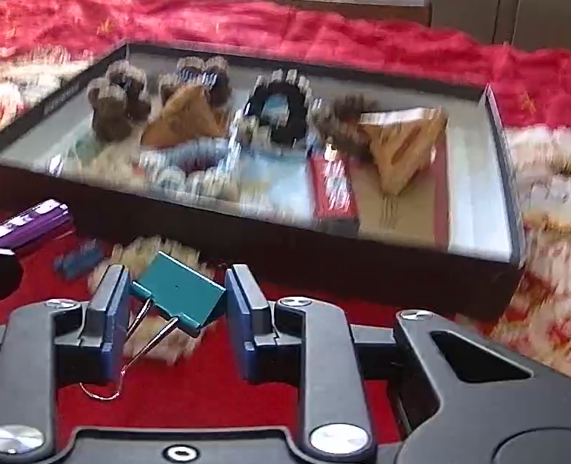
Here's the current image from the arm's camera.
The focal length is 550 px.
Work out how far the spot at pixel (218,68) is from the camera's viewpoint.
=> 42.1 cm or so.
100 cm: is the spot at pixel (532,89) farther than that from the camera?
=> No
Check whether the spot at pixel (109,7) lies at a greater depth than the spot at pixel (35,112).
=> Yes
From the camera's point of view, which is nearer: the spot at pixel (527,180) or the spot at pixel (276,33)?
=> Pretty sure it's the spot at pixel (527,180).
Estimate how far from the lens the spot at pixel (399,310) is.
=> Roughly 28.0 cm from the viewpoint.
